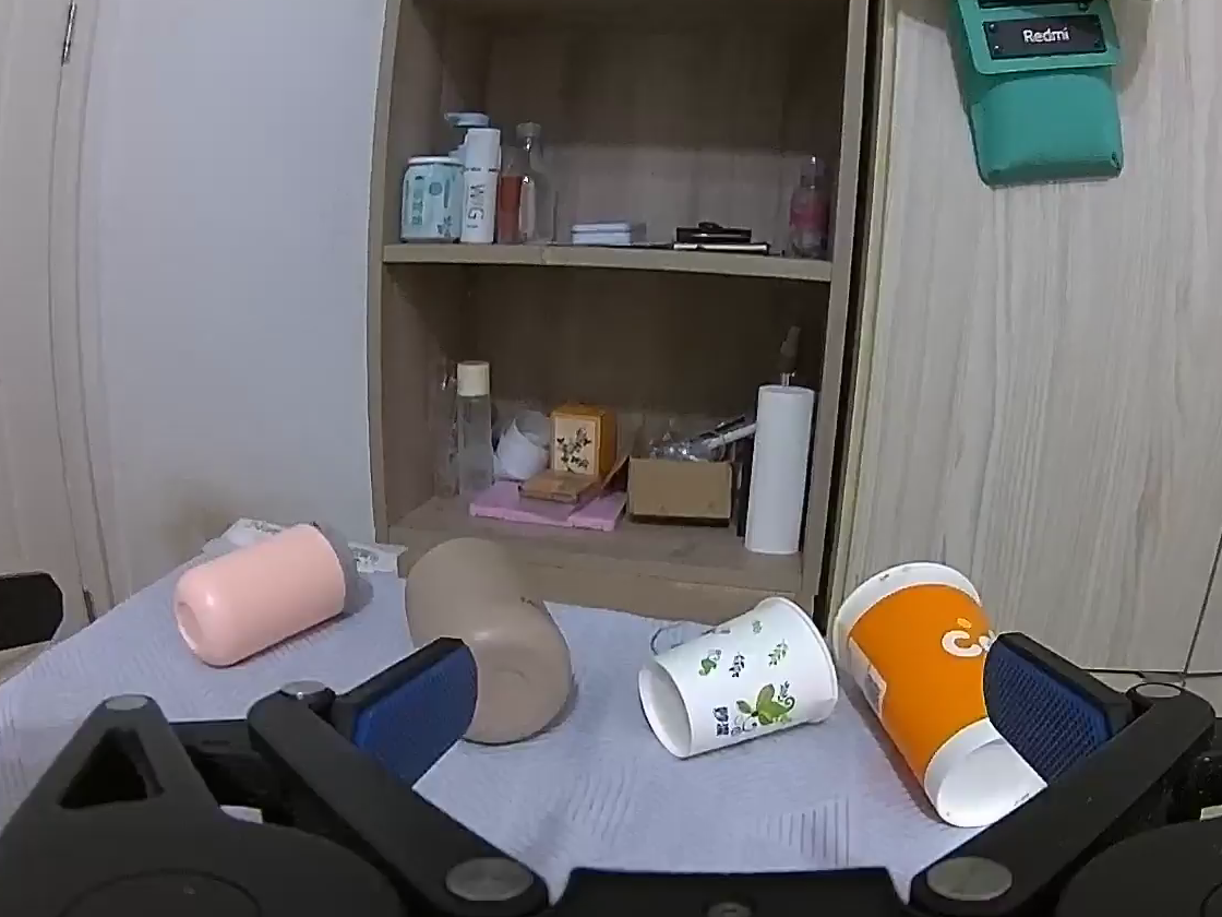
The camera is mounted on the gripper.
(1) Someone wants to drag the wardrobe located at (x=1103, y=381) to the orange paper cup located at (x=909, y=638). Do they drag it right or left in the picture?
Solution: Left
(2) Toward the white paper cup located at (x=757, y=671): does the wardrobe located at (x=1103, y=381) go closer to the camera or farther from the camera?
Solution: Closer
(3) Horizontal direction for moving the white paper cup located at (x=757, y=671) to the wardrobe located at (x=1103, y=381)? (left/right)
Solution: Right
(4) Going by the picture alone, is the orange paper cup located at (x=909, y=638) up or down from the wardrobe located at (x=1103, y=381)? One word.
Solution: Down
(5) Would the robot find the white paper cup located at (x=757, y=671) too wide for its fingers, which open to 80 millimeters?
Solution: No
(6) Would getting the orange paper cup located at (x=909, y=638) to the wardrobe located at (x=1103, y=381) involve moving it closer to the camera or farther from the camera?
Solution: Farther
